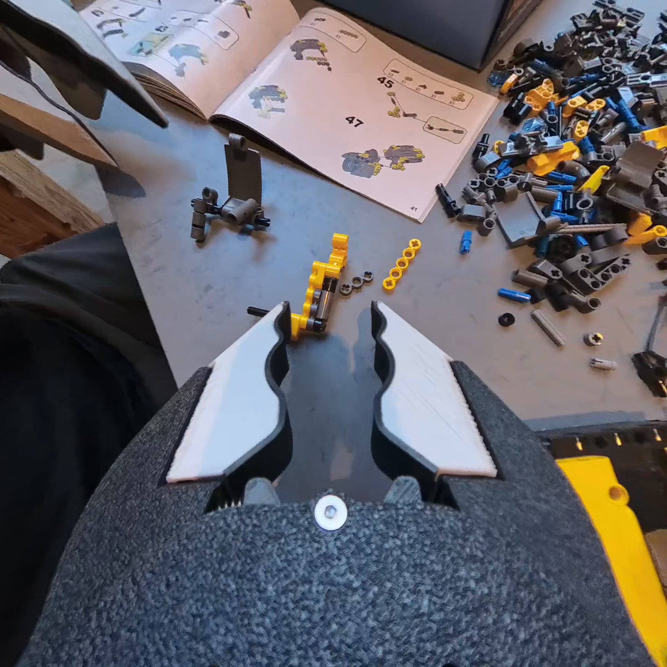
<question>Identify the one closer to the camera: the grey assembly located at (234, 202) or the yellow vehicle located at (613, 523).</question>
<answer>The yellow vehicle is nearer.</answer>
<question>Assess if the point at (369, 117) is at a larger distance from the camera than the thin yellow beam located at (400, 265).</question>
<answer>Yes.</answer>
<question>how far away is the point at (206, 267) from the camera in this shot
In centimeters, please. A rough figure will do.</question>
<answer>It's roughly 18 centimeters from the lens.</answer>
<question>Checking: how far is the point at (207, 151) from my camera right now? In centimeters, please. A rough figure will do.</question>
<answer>The point at (207, 151) sits about 21 centimeters away.</answer>
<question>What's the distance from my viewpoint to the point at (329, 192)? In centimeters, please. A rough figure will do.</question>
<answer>I'd estimate 19 centimeters.</answer>
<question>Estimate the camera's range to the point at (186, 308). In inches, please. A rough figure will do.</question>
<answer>7 inches or so.</answer>
